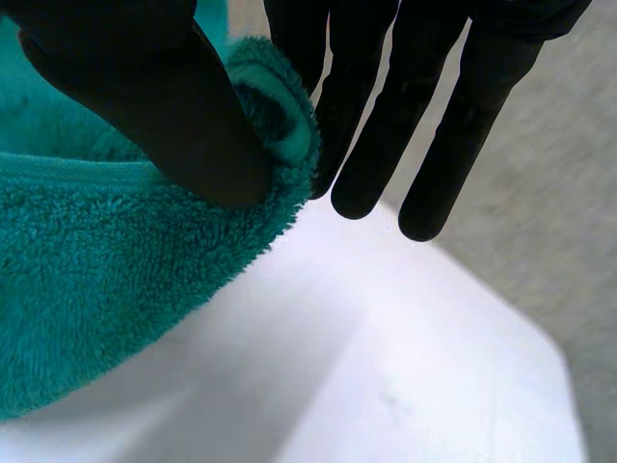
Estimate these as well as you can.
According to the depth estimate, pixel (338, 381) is 13.1 in from the camera.
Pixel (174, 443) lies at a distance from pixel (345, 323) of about 8.1 in.
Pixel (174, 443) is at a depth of 9.2 in.
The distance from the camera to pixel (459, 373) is 16.8 in.
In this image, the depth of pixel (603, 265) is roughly 22.5 in.
